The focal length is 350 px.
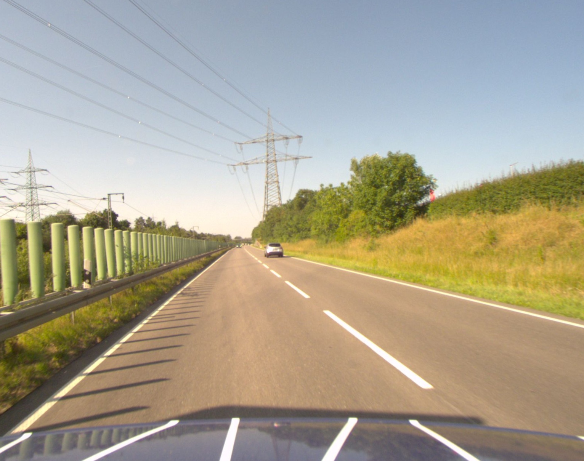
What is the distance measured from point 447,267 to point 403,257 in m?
5.63

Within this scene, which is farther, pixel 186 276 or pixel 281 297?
pixel 186 276

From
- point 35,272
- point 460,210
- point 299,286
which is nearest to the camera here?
point 35,272

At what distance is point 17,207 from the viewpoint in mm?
30239

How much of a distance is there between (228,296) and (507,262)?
422 inches

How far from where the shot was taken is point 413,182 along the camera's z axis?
27.4 metres

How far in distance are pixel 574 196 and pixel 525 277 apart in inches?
288

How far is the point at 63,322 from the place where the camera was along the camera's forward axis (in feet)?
16.5

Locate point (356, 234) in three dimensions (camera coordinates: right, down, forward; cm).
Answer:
(581, 43, 3538)

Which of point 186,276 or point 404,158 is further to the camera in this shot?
point 404,158

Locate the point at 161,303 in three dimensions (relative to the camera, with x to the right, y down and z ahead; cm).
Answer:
(-377, 206, 927)

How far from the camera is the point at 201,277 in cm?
1636

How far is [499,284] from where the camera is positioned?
39.7 feet

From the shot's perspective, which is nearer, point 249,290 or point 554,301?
point 554,301

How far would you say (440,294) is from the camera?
418 inches

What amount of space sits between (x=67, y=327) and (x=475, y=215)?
2302 centimetres

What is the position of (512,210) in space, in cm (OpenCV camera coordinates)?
(1106, -97, 2023)

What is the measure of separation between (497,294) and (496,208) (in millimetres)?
12228

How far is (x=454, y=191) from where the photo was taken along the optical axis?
2627 cm

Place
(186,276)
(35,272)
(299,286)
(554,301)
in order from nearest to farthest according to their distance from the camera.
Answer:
(35,272) → (554,301) → (299,286) → (186,276)

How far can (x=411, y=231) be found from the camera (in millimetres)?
26325

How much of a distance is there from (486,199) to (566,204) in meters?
4.77

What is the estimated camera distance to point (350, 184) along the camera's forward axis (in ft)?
168
